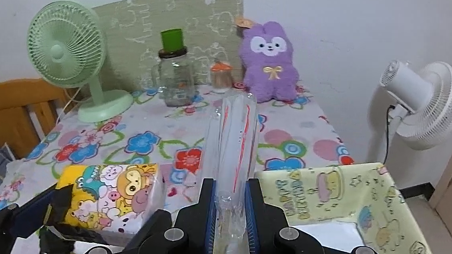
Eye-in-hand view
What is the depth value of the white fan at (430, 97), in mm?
Depth: 529 millimeters.

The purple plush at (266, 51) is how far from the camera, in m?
About 0.580 meters from the camera.

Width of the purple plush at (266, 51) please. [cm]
Best guess: 11.8 centimeters.

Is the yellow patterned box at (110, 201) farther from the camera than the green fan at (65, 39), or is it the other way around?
Probably the green fan.

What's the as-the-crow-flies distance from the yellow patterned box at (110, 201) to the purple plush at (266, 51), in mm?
530 millimeters or so.

